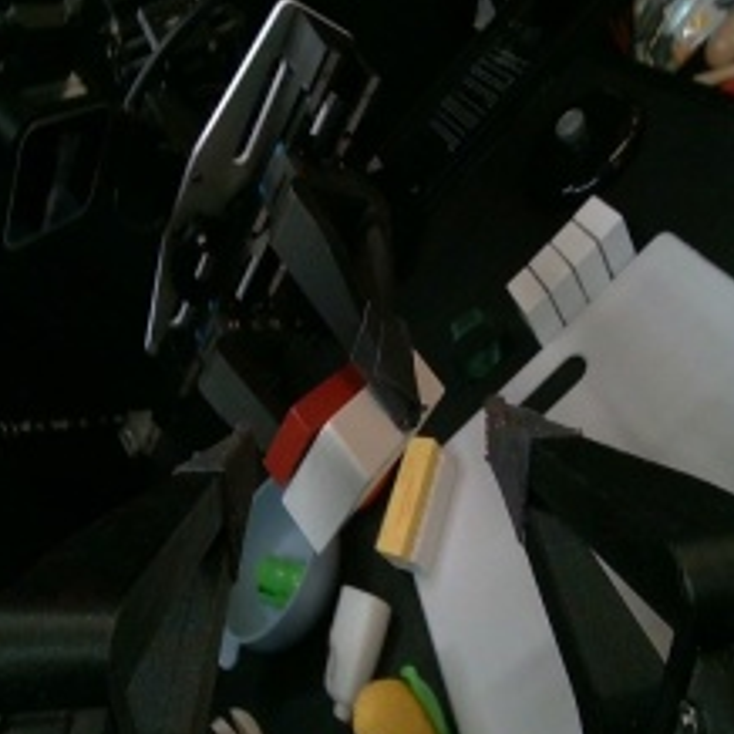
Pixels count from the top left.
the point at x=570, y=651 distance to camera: 109 mm
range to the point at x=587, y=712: 104 mm
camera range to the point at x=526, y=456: 121 mm
